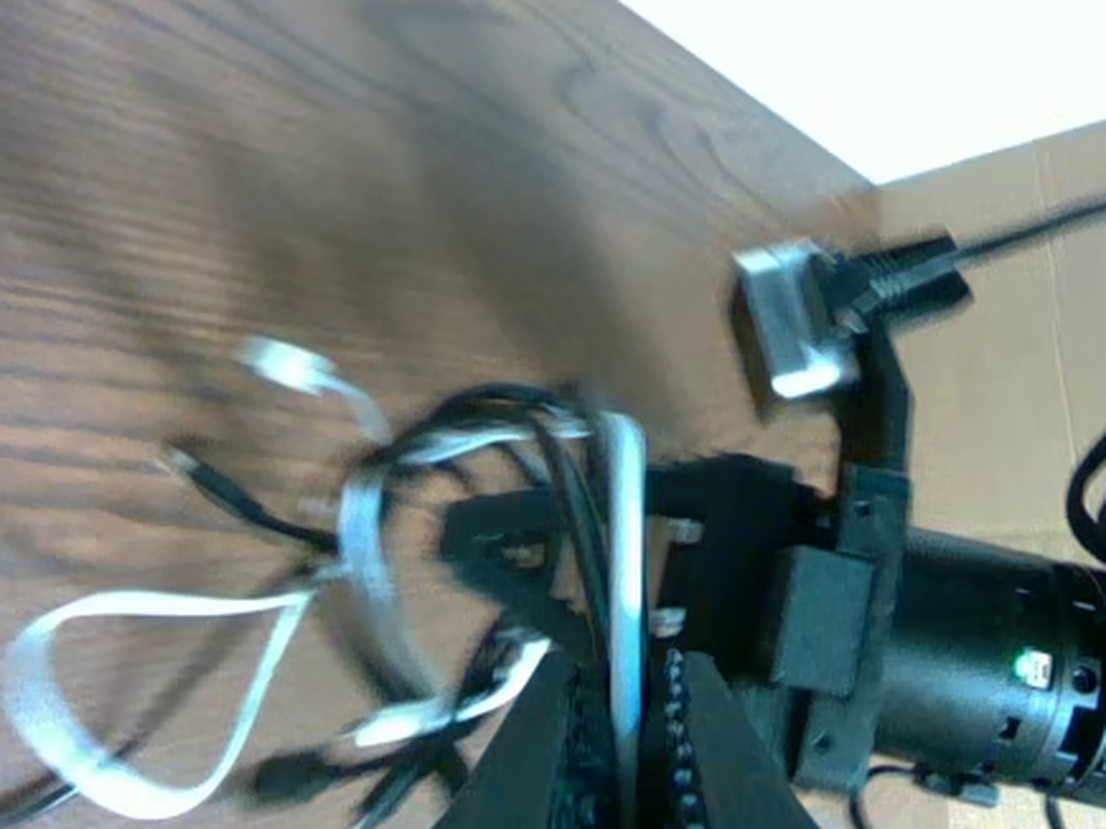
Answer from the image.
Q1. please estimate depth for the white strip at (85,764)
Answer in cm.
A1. roughly 25.6 centimeters

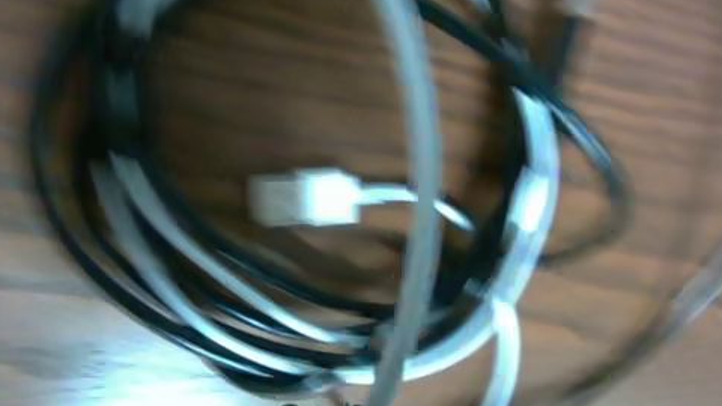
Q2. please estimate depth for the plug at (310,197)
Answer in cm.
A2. roughly 13.2 centimeters

